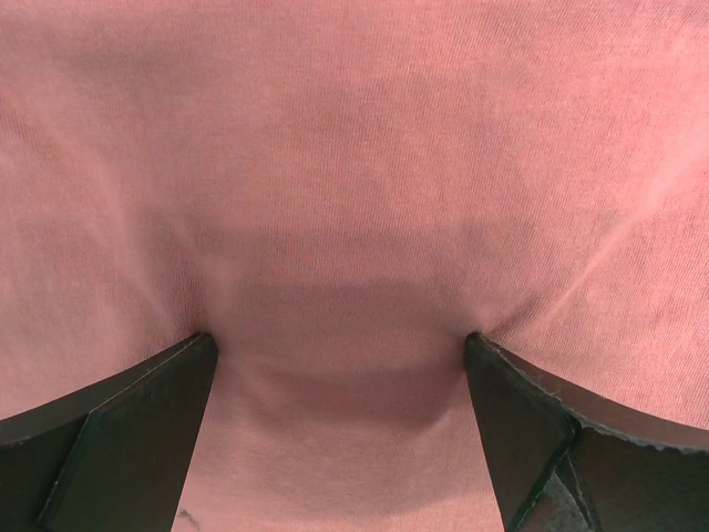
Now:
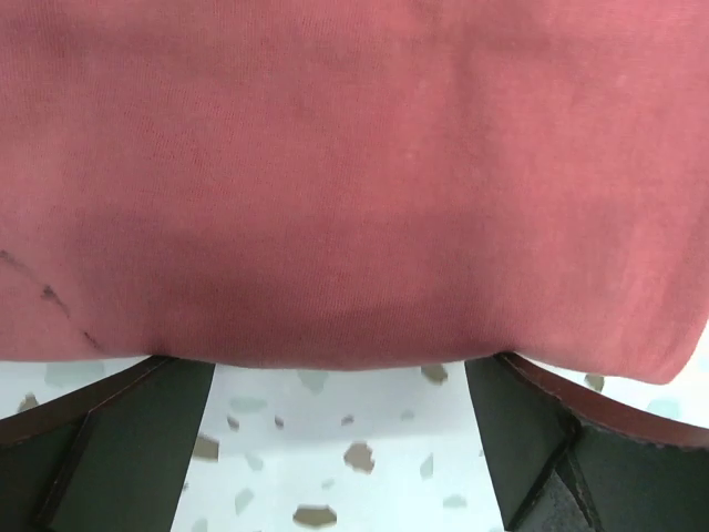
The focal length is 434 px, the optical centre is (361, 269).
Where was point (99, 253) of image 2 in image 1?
hidden
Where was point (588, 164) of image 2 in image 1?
[571, 319]
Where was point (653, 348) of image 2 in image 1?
hidden
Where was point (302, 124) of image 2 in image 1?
[324, 306]
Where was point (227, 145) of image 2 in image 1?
[265, 326]
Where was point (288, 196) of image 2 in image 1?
[315, 362]
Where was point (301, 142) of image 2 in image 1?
[324, 319]
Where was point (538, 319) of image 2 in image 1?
hidden
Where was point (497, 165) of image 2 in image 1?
[489, 327]
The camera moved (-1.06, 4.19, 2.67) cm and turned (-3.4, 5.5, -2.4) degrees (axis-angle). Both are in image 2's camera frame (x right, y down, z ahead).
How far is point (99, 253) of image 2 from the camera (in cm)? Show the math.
Same point in image 1: hidden, so can't triangulate
Depth ≈ 11.9 cm
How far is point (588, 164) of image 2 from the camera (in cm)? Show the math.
Same point in image 1: (571, 319)
Lens distortion: small
With the camera's turn undone = (571, 319) rotated by (3.4, -5.5, 2.4) degrees = (519, 299)
Parallax in y = 299 - 164 = 135 px
Pixels from centre = 299 - 269 = 30 px
Depth = (focal length · move down - pixels from centre · move ahead) / parallax = (434 · 4.19 - 30 · 2.67) / 135 = (1818.46 - 80.1) / 135 = 1738.36 / 135 = 12.9 cm
